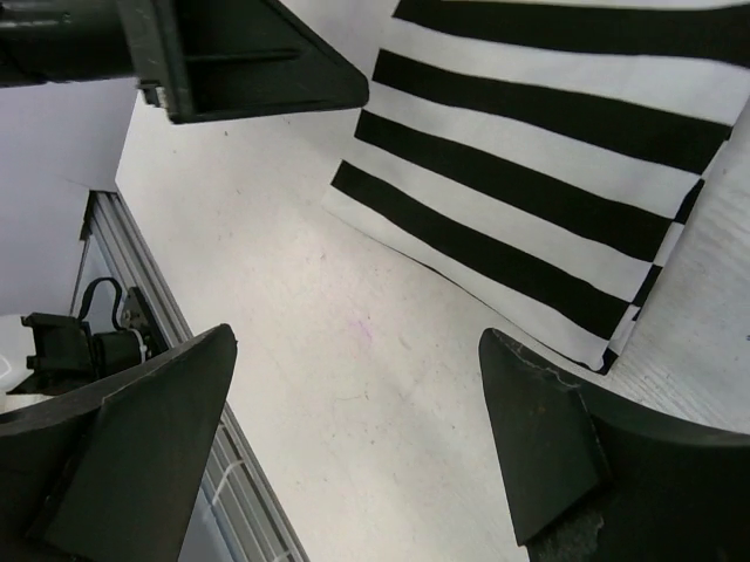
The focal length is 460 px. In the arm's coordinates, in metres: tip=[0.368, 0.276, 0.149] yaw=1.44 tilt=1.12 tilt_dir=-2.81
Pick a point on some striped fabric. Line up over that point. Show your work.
Striped fabric: at (537, 141)
Going straight down, the gripper lands at: (528, 328)
Offset right in the picture ~ 0.006 m
Offset up in the picture ~ 0.101 m
Picture right, in the arm's axes = (cos(yaw), sin(yaw)) = (cos(1.44), sin(1.44)) = (0.130, 0.991)
Picture up, in the arm's axes = (-sin(yaw), cos(yaw)) = (-0.991, 0.130)
Move = offset right * picture right + offset up * picture up = 0.006 * (0.130, 0.991) + 0.101 * (-0.991, 0.130) = (-0.099, 0.019) m
New position = tip + move = (0.368, 0.276) + (-0.099, 0.019) = (0.269, 0.295) m
Length of the move = sqrt((-0.099)**2 + 0.019**2) = 0.101 m
Lined up already (within 0.02 m)? 0.101 >= 0.02, so no
